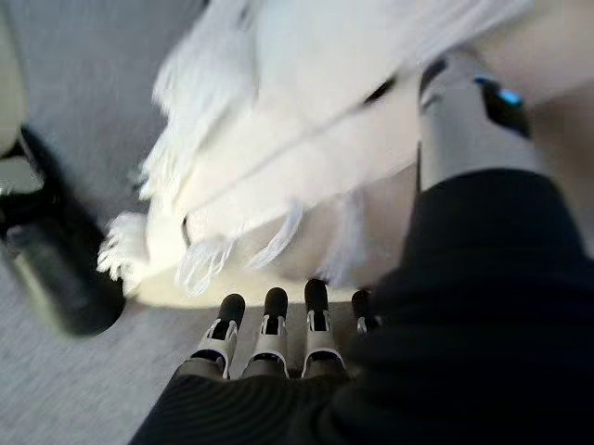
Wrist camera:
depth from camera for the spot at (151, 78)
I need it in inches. 10.9
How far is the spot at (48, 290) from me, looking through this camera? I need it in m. 0.223
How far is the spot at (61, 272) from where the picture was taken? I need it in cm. 22.4
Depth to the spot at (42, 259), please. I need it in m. 0.219
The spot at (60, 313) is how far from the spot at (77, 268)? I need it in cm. 3.9
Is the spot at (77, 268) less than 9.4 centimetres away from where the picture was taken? No
